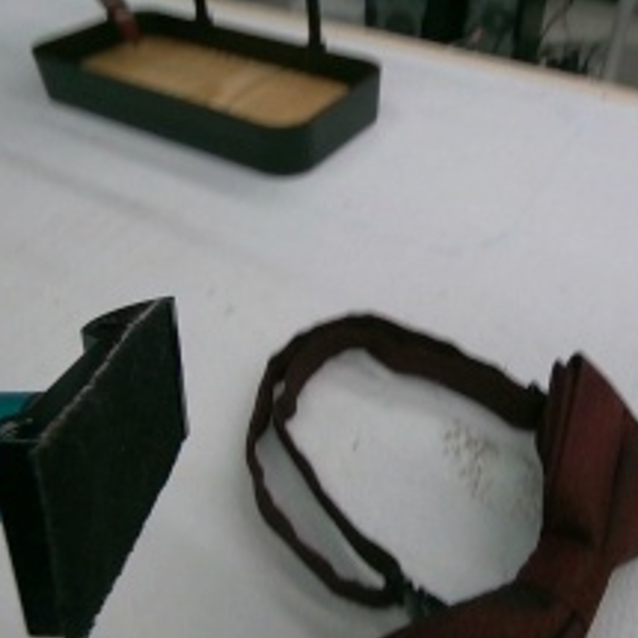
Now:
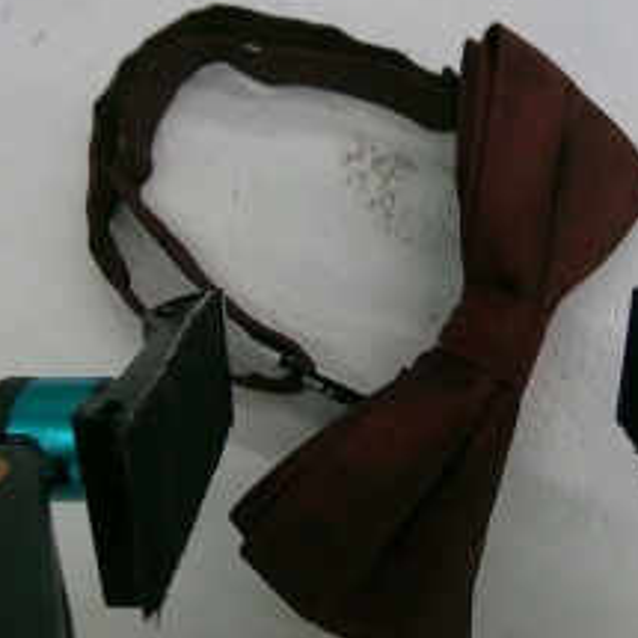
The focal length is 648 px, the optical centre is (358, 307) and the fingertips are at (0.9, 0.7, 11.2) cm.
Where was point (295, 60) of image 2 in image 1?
[419, 358]
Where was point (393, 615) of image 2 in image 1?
out of view
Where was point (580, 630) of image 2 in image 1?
out of view
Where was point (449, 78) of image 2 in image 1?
[534, 391]
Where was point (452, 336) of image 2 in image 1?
[531, 571]
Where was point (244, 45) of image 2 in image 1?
[383, 340]
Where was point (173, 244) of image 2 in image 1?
[304, 461]
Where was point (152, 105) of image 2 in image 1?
[306, 369]
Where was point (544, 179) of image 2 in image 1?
[607, 466]
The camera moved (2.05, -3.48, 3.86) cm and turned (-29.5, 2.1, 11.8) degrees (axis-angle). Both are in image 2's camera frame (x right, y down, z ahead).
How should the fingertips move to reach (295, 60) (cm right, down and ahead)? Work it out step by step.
Same point in image 1: (419, 358)
Lens distortion: small
Without the rotation = (419, 358) rotated by (29.5, -2.1, -11.8) degrees = (373, -5)
Disparity in x = 373 - 295 = 78 px
Pixels from centre = 373 - 358 = 15 px
Depth = (focal length * move right - pixels from centre * move ahead) / disparity = (648 * 2.05 - 15 * 3.86) / 78 = (1328.4 - 57.9) / 78 = 1270.5 / 78 = 16.3 cm
Right of the camera = (x - centre x) * depth / focal length = (295 - 358) * 16.3 / 648 = -1.6 cm
Down from the camera = (y - centre y) * depth / focal length = (60 - 307) * 16.3 / 648 = -6.2 cm
Offset = (right, down, depth) - fingertips = (-1.6, -6.2, 16.3) - (0.9, 0.7, 11.2) = (-2.5, -6.9, 5.1) cm
Would the fingertips close on that exact spot? no
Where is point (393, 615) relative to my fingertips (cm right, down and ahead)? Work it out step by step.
Same point in image 1: out of view, so can't triangulate
Estimated depth: about 10.0 cm
Right of the camera = (x - centre x) * depth / focal length = (393 - 358) * 10.0 / 648 = 0.5 cm
Down from the camera = (y - centre y) * depth / focal length = (615 - 307) * 10.0 / 648 = 4.8 cm
Offset = (right, down, depth) - fingertips = (0.5, 4.8, 10.0) - (0.9, 0.7, 11.2) = (-0.4, 4.1, -1.2) cm
Would the fingertips close on that exact spot? no
